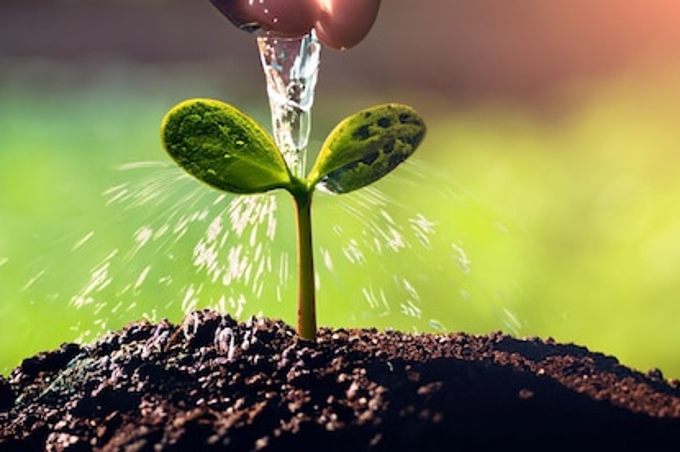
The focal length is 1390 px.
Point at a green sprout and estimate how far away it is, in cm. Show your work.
Pixel: (266, 169)
Edge pixels: (164, 146), (397, 166)
Size in the image = sqrt((397 - 164)^2 + (166 - 146)^2) = 234 px
Physical size ≈ 3.9 cm
Depth = focal length * physical size / size in the image = 1390 * 3.9 / 234 = 23.2 cm
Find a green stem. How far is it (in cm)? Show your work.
Pixel: (305, 267)
Edge pixels: (303, 190), (310, 339)
Size in the image = sqrt((310 - 303)^2 + (339 - 190)^2) = 149 px
Physical size ≈ 2.5 cm
Depth = focal length * physical size / size in the image = 1390 * 2.5 / 149 = 23.3 cm
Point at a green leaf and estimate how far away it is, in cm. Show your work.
Pixel: (223, 148)
Edge pixels: (164, 117), (290, 184)
Size in the image = sqrt((290 - 164)^2 + (184 - 117)^2) = 143 px
Physical size ≈ 2.4 cm
Depth = focal length * physical size / size in the image = 1390 * 2.4 / 143 = 23.3 cm
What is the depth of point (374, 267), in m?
0.278
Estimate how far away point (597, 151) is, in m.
0.320
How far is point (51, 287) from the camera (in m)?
0.273
